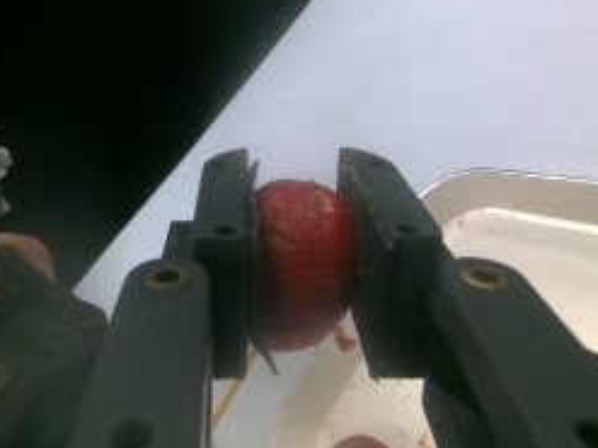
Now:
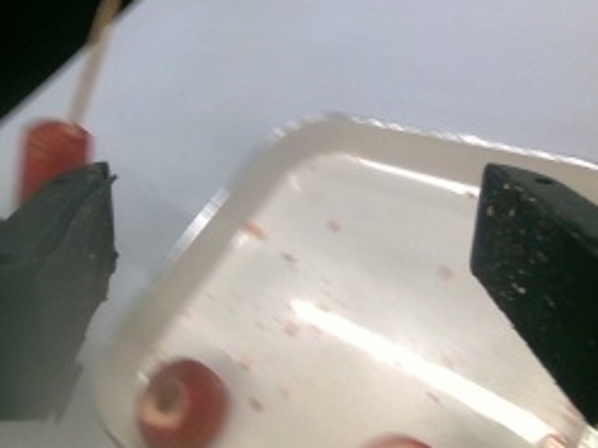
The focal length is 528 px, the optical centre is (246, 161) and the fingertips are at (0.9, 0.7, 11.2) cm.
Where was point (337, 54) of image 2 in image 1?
[469, 101]
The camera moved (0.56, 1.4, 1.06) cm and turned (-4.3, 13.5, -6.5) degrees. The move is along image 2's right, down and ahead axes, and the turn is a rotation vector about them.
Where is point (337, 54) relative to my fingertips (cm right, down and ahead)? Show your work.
Same point in image 1: (469, 101)
Lens distortion: small
Corrected for the turn = (469, 101) rotated by (4.3, -13.5, 6.5) degrees = (342, 83)
Disparity in y = 83 - 54 = 29 px
Pixels from centre = 83 - 161 = -78 px
Depth = (focal length * move down - pixels from centre * move ahead) / disparity = (528 * 1.4 - (-78) * 1.06) / 29 = (739.2 - (-82.68)) / 29 = 821.88 / 29 = 28.3 cm
Right of the camera = (x - centre x) * depth / focal length = (337 - 246) * 28.3 / 528 = 4.9 cm
Down from the camera = (y - centre y) * depth / focal length = (54 - 161) * 28.3 / 528 = -5.7 cm
Offset = (right, down, depth) - fingertips = (4.9, -5.7, 28.3) - (0.9, 0.7, 11.2) = (4.0, -6.4, 17.1) cm
Would closing now pinch that exact spot? no
